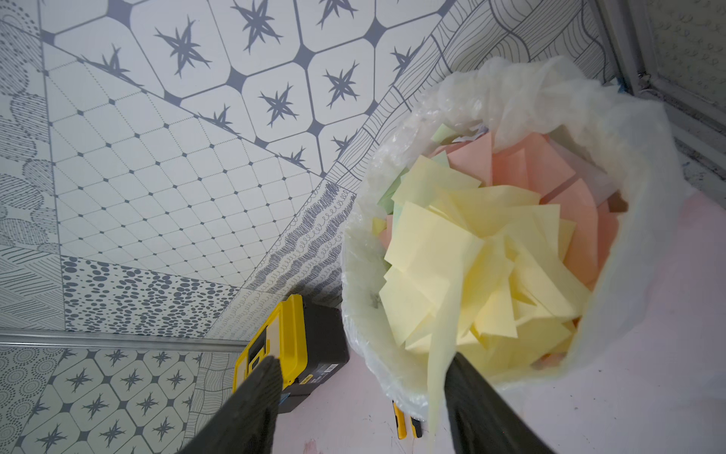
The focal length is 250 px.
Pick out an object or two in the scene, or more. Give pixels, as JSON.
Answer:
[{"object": "pale yellow sheet", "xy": [440, 346]}]

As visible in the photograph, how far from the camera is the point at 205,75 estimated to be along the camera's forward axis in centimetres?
30.4

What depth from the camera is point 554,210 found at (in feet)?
0.456

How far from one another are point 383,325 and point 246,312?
704mm

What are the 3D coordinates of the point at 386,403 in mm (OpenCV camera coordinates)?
(55, 349, 524)

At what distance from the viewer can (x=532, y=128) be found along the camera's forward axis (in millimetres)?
156

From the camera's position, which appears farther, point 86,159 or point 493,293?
point 86,159

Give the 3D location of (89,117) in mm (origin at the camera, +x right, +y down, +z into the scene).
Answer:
(-342, -123, 320)

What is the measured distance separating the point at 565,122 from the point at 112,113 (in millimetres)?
468

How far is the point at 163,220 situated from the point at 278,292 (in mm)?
347

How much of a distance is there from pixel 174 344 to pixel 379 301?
0.917 metres

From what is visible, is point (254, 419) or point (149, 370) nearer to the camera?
point (254, 419)

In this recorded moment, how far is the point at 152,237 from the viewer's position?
0.492 metres

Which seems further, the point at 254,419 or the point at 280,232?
the point at 280,232

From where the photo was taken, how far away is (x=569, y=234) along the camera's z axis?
15.0cm

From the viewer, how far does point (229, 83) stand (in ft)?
1.035

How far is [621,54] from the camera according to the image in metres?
0.335

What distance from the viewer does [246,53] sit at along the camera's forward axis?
295 millimetres
